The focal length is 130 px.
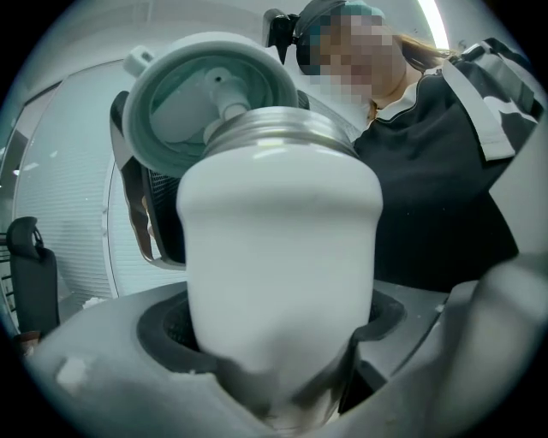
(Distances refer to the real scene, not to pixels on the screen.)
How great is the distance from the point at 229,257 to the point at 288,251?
2.6cm

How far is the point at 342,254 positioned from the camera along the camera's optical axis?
2.11 inches

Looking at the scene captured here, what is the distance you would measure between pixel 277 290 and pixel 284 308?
10mm

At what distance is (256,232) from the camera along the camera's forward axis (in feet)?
0.168

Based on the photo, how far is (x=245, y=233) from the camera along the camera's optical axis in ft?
0.170

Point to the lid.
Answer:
(210, 103)

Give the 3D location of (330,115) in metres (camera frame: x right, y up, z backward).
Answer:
(0.629, 1.191, -1.227)

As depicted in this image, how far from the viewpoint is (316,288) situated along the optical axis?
0.170ft

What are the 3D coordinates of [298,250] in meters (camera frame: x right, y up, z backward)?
(0.009, -0.014, -0.051)

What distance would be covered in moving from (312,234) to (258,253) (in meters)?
0.023

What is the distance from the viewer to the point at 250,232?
5.1 centimetres

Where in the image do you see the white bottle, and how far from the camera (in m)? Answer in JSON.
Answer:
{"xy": [279, 257], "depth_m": 0.051}

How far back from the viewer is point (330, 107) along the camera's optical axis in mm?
1257

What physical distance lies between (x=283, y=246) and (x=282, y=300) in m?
0.025

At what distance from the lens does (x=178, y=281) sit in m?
0.469

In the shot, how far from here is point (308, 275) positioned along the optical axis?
5.1 cm
